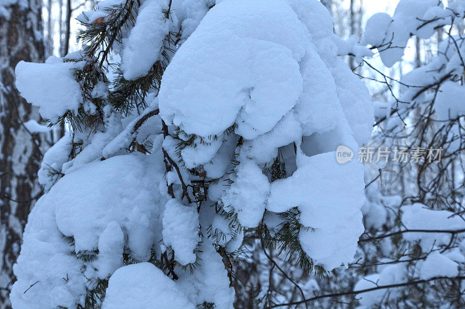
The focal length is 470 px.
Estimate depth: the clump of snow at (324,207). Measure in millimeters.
around 1030 millimetres
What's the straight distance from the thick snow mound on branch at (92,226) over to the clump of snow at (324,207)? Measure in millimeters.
around 596 millimetres
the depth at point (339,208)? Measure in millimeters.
around 1028 millimetres
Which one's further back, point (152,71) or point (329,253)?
point (152,71)
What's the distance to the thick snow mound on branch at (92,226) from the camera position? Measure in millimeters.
around 1212 millimetres
